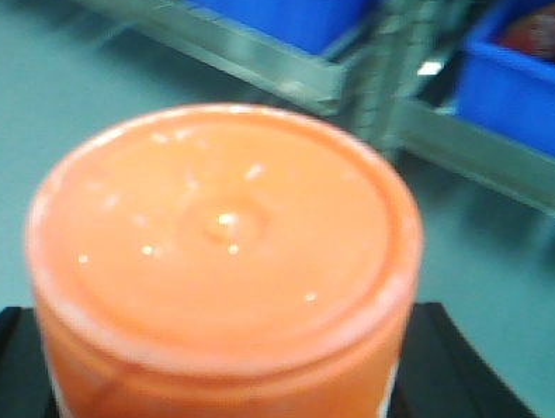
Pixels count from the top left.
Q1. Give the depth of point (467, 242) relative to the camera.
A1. 152.3 centimetres

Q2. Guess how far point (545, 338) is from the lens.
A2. 139.1 centimetres

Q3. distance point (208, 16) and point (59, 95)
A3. 59.8 centimetres

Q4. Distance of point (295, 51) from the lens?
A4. 127.0 centimetres

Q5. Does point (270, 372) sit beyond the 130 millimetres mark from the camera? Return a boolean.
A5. false

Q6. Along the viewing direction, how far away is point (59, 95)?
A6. 175.3 centimetres

